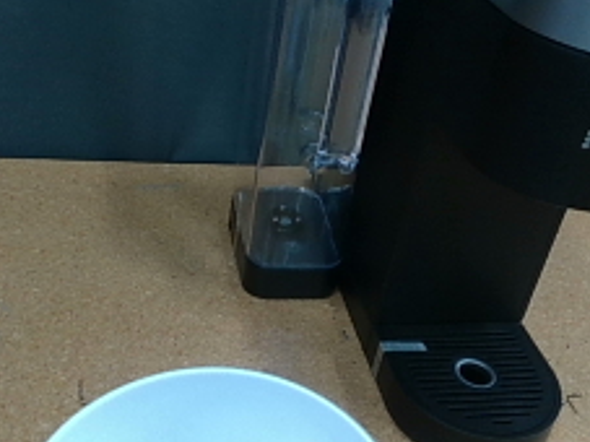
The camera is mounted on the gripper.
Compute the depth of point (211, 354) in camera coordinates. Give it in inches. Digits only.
21.9

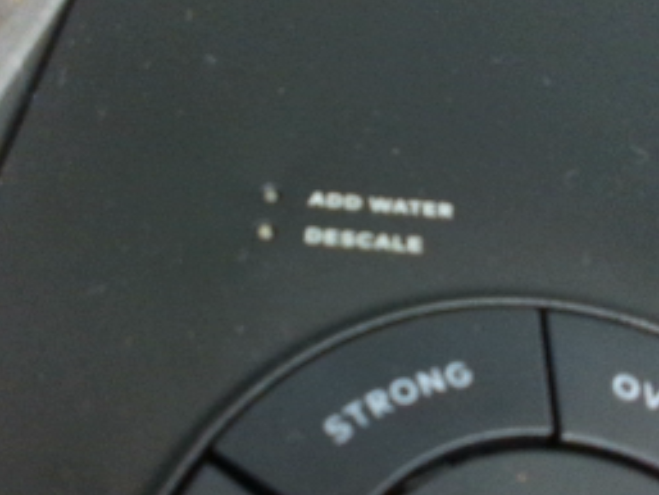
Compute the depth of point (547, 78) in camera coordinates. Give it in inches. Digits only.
3.7

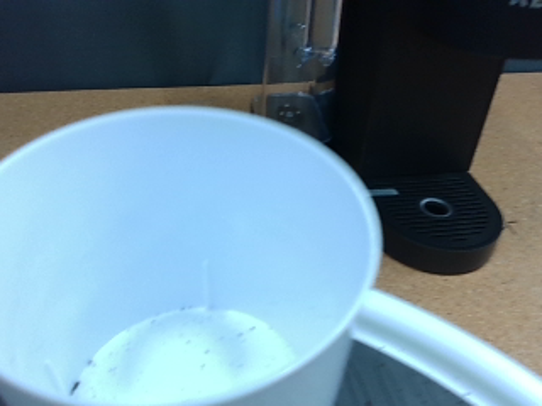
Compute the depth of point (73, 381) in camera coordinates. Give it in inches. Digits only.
5.4

